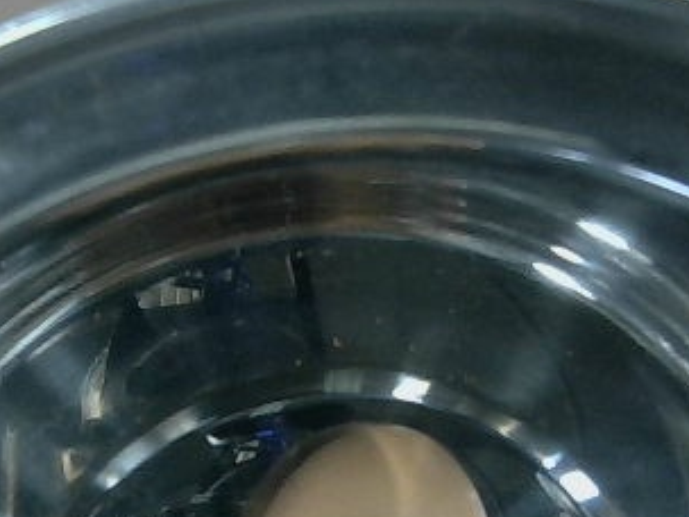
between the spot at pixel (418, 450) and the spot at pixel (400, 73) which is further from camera spot at pixel (418, 450)
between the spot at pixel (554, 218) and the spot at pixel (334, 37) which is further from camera spot at pixel (554, 218)
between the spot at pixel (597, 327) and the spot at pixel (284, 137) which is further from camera spot at pixel (597, 327)
